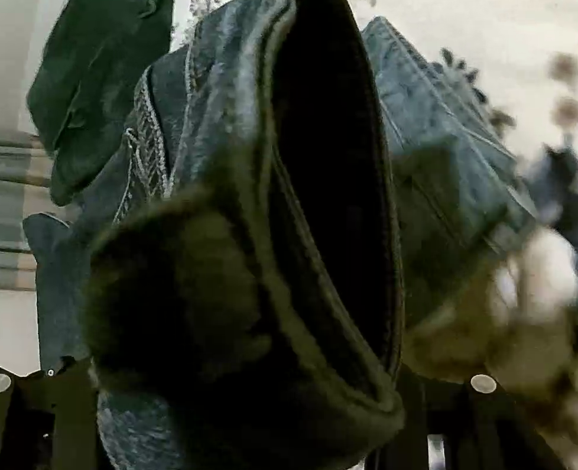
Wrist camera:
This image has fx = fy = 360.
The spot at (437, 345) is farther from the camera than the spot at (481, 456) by 8 inches.
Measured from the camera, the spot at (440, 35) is 10 inches away.
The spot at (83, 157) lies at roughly 38 inches from the camera.
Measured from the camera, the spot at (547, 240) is 8 inches away.
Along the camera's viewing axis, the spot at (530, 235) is 8 inches out.
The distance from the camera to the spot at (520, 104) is 8 inches.
